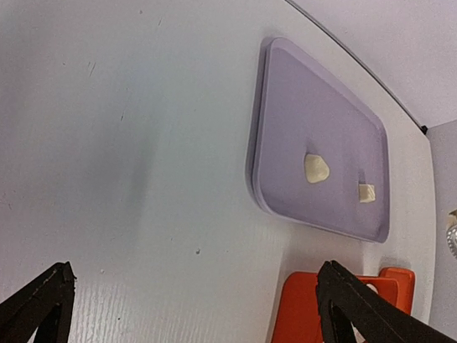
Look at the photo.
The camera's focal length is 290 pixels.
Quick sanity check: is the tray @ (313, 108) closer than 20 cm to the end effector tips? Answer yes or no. no
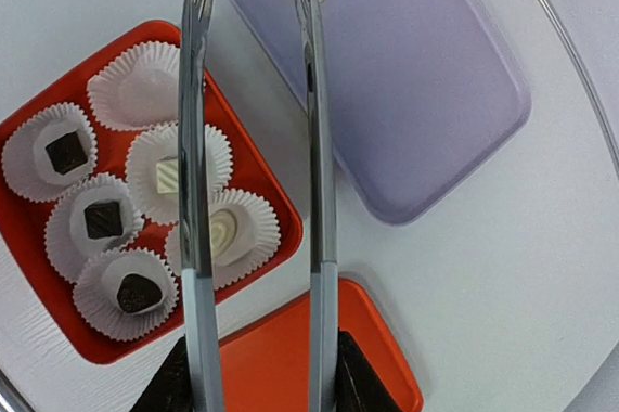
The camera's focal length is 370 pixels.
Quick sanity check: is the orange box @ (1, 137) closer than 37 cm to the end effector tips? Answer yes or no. yes
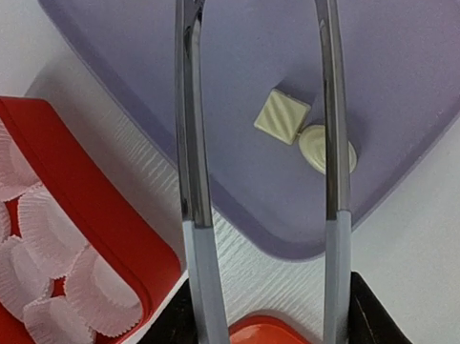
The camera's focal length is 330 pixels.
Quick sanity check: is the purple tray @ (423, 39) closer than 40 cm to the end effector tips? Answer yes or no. yes
